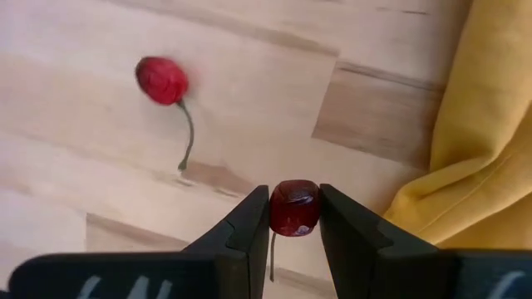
> how far is the small dark-red cherry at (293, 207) off the gripper centerline, left or right in millimeters? Reply in plain English.
Roughly 2 mm to the left for the small dark-red cherry.
